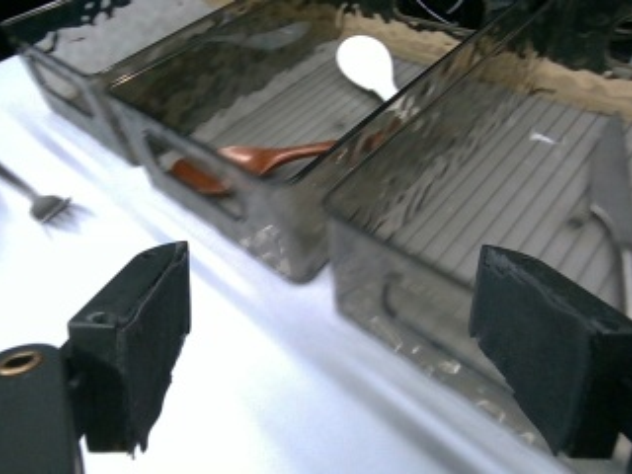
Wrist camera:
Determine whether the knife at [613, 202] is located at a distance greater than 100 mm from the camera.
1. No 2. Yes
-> 2.
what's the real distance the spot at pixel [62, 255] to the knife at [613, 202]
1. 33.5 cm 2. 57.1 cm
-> 1.
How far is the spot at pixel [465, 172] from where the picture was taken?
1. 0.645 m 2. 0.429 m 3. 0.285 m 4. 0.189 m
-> 3.
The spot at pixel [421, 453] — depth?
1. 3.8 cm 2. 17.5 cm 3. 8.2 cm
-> 2.
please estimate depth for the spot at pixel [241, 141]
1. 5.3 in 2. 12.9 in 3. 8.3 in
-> 2.
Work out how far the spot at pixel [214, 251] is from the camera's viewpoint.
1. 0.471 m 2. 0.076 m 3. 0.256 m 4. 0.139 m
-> 3.
